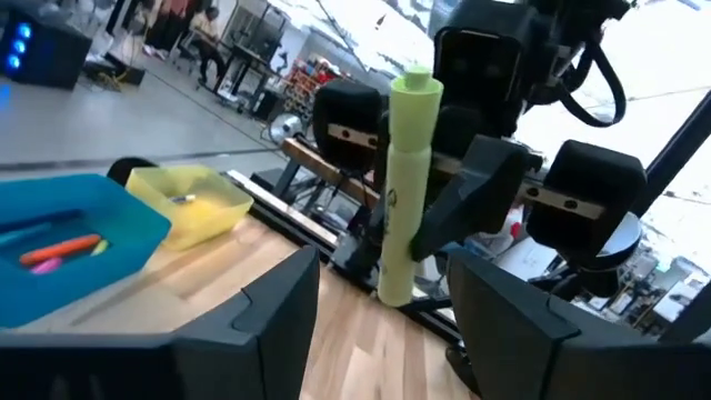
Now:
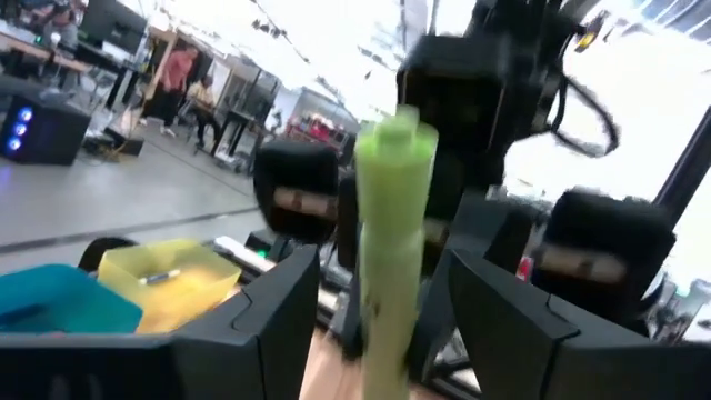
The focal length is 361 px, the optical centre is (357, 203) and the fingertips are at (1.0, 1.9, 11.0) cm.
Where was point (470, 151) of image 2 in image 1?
[489, 101]
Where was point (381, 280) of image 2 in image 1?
[400, 176]
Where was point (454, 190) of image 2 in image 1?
[471, 127]
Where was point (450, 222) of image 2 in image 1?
[461, 158]
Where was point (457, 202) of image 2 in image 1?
[470, 140]
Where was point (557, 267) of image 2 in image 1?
[546, 202]
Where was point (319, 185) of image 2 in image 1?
[363, 124]
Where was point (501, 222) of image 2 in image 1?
[502, 159]
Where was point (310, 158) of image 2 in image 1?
[362, 99]
